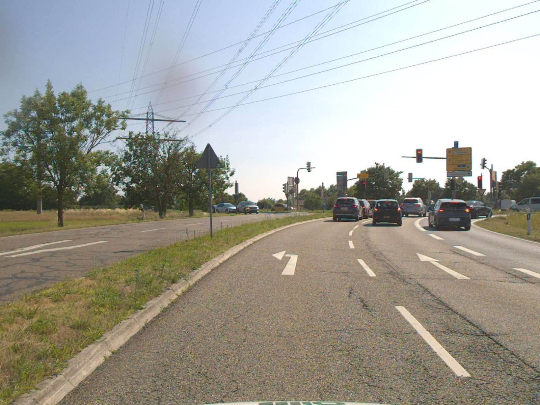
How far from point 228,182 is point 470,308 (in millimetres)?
43396

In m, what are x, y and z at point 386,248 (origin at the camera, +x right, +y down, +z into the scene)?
(3.51, 1.33, 16.35)

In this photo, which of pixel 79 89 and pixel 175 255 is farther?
pixel 79 89

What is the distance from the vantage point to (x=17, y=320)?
5.73 metres

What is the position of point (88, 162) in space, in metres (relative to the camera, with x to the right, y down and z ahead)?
(-9.15, -1.91, 27.53)

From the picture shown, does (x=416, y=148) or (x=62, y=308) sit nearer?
(x=62, y=308)

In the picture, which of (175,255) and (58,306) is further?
(175,255)

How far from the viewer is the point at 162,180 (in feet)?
137

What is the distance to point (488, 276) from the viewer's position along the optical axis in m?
10.9

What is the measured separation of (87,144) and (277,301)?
74.8ft

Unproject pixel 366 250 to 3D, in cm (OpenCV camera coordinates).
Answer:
(277, 132, 1572)

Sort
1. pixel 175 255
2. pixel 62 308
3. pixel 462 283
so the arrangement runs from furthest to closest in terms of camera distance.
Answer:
pixel 175 255
pixel 462 283
pixel 62 308

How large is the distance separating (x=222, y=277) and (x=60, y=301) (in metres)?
3.73

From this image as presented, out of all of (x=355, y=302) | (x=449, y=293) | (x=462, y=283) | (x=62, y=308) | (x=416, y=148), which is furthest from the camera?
(x=416, y=148)

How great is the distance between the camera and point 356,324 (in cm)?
662

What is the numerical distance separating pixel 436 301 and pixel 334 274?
286 cm

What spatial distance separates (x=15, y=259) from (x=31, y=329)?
27.5 ft

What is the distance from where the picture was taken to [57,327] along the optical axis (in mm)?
5496

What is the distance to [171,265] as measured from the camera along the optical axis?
34.9 feet

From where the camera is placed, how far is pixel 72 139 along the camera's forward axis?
87.2 feet

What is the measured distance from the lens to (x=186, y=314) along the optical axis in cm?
698

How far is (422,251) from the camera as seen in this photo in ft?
50.9

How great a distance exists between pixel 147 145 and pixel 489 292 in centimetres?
3582
